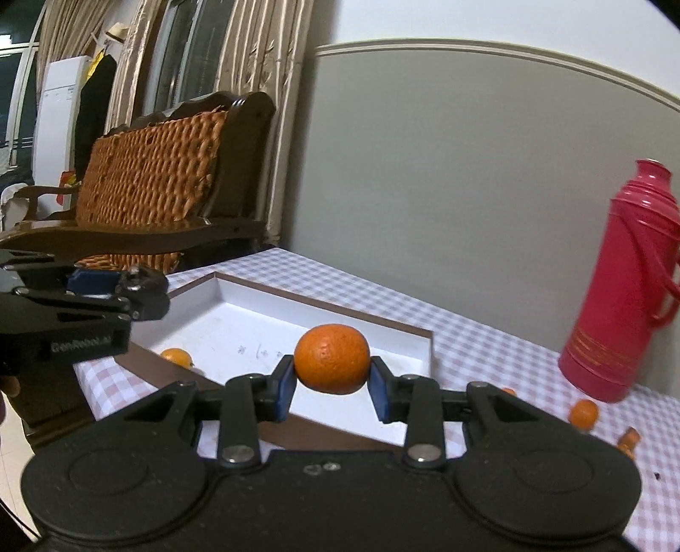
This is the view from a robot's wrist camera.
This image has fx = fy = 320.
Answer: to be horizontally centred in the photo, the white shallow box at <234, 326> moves right.
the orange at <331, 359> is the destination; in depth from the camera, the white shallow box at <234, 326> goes closer
